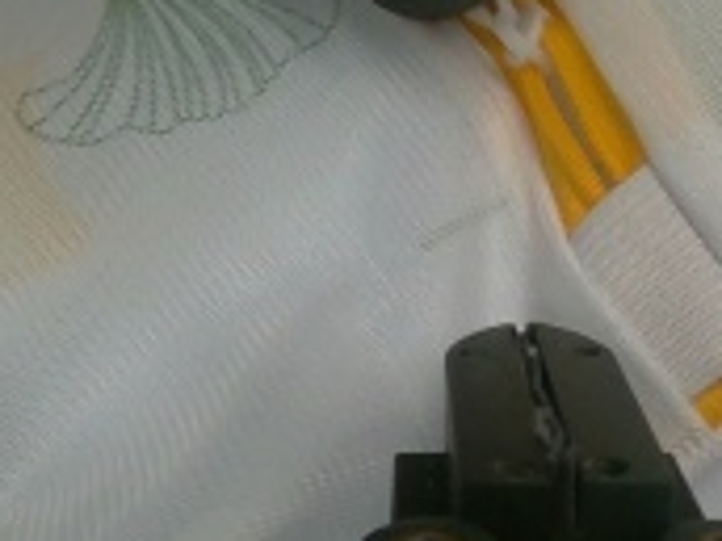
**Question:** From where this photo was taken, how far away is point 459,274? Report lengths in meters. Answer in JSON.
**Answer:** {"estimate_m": 0.120}

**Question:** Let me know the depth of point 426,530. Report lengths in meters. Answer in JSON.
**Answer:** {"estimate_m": 0.067}

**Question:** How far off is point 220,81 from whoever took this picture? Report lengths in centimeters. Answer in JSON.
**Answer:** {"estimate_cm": 13.7}

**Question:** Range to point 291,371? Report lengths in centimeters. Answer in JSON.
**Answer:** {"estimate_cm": 11.9}

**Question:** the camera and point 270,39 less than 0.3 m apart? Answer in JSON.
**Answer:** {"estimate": true}

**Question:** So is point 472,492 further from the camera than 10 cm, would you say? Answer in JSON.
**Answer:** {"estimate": false}

